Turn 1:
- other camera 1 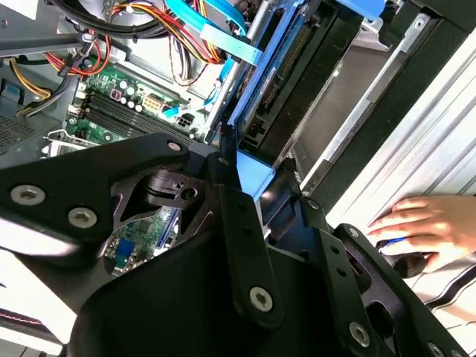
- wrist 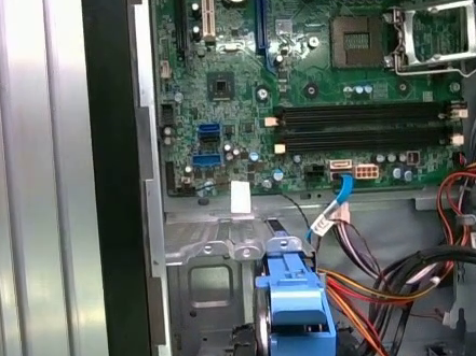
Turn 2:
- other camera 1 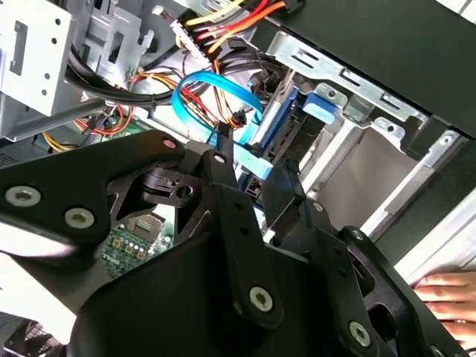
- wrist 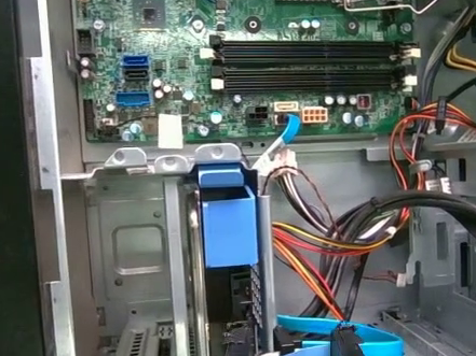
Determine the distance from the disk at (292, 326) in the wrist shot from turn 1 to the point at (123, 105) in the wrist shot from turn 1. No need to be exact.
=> 11 cm
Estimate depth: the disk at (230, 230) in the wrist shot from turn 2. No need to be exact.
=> 17 cm
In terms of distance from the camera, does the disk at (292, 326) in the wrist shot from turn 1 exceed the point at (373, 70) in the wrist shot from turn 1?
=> No
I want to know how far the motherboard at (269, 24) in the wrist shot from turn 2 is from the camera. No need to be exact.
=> 31 cm
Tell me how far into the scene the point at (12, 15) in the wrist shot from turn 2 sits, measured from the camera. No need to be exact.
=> 14 cm
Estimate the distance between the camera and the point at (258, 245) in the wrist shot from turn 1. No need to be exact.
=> 21 cm
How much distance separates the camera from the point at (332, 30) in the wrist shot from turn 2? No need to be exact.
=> 32 cm
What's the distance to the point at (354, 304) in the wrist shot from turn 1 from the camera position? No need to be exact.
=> 31 cm
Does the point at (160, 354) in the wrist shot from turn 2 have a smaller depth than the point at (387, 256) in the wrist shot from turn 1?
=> Yes
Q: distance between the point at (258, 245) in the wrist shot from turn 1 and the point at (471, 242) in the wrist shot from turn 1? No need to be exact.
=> 21 cm
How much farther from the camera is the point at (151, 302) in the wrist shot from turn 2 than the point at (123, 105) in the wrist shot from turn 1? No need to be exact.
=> 13 cm
